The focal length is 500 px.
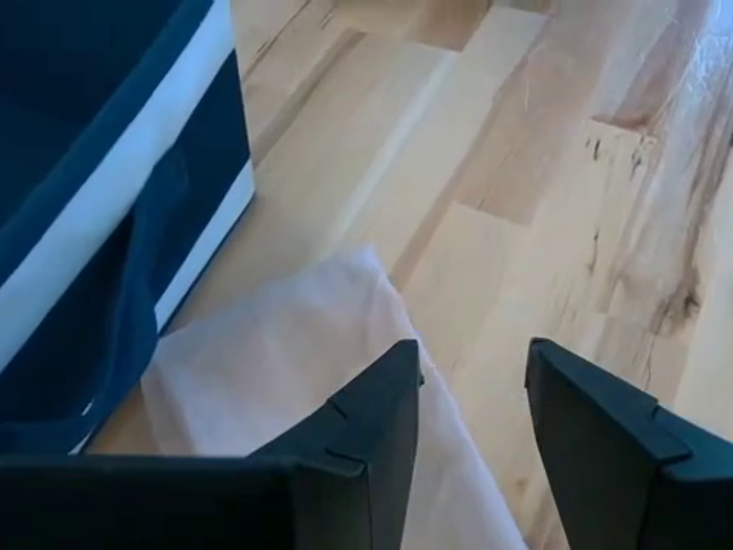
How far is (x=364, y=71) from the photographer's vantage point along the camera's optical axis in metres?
0.328

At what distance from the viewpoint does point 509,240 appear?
0.250 meters

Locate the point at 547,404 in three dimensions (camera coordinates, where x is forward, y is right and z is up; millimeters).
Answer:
(88, 33, -24)

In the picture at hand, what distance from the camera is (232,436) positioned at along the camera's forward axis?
0.231 m

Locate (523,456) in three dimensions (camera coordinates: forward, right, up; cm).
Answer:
(20.2, 6.6, -7.6)

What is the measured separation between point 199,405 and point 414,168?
16.8 centimetres

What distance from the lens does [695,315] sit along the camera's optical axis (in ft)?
0.700

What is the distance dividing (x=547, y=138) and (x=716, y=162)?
0.090 metres

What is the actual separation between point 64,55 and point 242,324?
171 mm

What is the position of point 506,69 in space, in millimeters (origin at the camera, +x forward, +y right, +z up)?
(306, 89, 130)

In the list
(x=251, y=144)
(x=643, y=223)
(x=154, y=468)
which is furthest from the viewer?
(x=251, y=144)

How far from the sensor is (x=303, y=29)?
14.13 inches

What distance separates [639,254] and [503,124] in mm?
109

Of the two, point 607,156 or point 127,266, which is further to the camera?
point 607,156

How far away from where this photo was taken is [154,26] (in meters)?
0.224

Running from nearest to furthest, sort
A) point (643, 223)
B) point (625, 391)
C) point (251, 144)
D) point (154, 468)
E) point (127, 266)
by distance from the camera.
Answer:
point (154, 468), point (625, 391), point (127, 266), point (643, 223), point (251, 144)

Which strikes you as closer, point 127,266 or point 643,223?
point 127,266

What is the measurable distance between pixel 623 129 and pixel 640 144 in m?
0.014

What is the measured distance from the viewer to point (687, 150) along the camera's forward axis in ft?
0.834

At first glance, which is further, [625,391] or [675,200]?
[675,200]

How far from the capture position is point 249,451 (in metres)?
0.226

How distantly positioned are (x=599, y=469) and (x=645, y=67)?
0.988 feet

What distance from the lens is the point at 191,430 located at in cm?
23.7
